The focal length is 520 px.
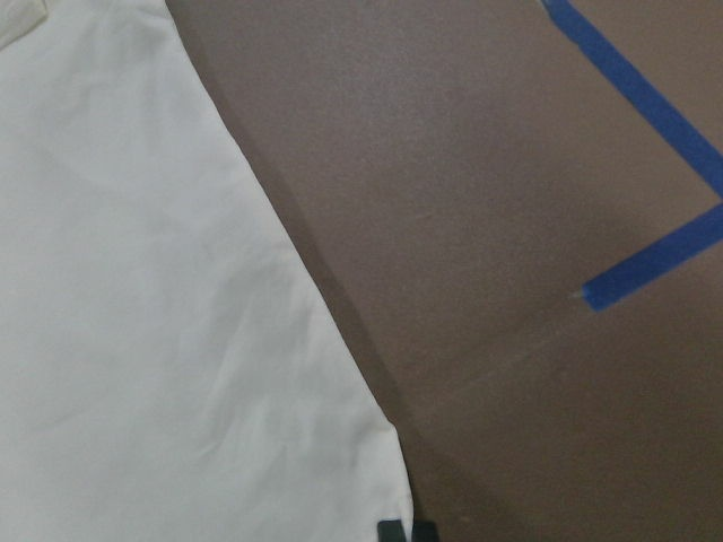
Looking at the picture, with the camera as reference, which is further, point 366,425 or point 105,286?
point 105,286

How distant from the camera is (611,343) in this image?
0.532ft

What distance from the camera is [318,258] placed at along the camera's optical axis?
0.199 m

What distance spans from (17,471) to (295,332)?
12.5 cm

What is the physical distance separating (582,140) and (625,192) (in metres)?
0.025

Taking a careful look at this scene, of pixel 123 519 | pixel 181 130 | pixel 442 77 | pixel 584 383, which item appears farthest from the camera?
pixel 181 130

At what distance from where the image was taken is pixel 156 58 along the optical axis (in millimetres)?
256

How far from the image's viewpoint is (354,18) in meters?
0.233

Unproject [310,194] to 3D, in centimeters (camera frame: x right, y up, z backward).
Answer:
(-2.1, 3.0, -20.9)

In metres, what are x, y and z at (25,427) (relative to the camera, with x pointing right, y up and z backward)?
(-0.135, -0.064, -0.209)

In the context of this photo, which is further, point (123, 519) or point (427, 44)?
point (427, 44)

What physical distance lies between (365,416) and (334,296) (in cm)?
4.4

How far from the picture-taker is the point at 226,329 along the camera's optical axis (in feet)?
0.647

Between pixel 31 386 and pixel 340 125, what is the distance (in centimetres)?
16.7

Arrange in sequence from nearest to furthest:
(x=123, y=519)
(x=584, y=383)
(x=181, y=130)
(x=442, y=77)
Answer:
(x=584, y=383) < (x=123, y=519) < (x=442, y=77) < (x=181, y=130)

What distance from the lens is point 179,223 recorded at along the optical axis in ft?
0.720

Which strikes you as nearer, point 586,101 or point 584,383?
point 584,383

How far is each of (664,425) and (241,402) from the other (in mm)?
136

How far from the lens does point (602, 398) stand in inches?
6.22

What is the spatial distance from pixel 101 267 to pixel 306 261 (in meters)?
0.094

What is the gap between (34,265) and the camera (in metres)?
0.235

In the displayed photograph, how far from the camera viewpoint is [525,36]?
20.6 centimetres

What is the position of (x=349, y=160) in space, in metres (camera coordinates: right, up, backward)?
(-0.005, 0.044, -0.209)
